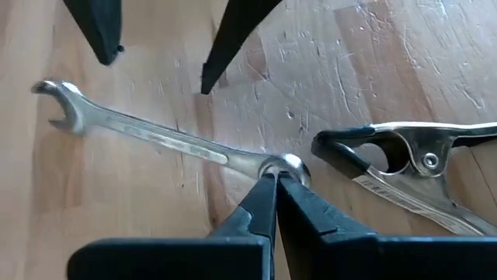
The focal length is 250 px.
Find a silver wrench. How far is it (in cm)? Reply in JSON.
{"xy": [164, 139], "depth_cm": 12.9}
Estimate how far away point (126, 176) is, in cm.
12.6
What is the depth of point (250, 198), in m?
0.08
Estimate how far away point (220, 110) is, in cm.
13.2
